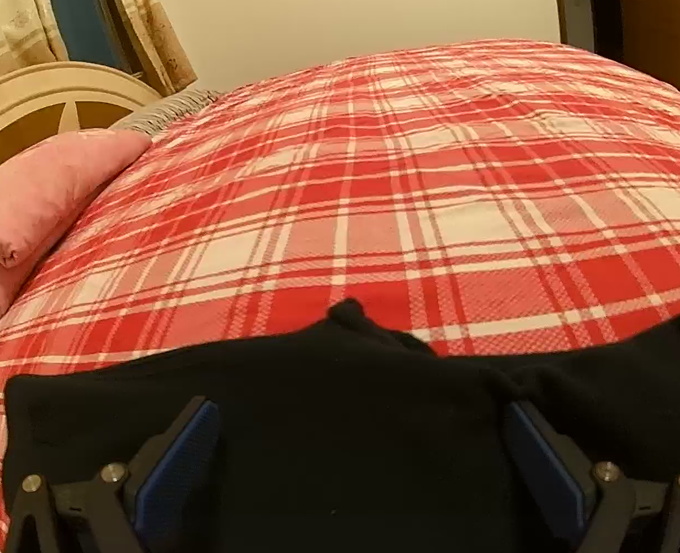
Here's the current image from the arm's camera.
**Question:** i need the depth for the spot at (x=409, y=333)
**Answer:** Roughly 134 millimetres.

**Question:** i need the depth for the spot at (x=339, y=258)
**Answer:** Roughly 183 millimetres.

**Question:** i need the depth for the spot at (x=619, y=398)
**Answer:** Roughly 83 millimetres.

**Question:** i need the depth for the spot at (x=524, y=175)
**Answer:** Roughly 210 millimetres.

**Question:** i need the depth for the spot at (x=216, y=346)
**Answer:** Roughly 133 millimetres.

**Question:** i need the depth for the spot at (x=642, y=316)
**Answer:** Roughly 106 millimetres.

